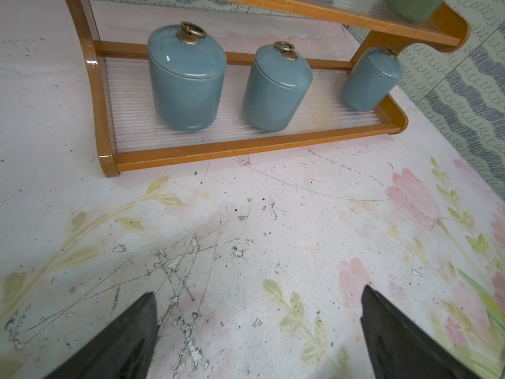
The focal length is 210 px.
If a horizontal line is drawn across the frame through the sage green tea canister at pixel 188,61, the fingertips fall below it.
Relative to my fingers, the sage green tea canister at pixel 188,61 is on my left.
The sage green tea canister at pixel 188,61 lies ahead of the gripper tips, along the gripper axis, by 16 cm.
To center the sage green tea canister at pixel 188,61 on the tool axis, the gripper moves 7 cm to the left and 9 cm up.
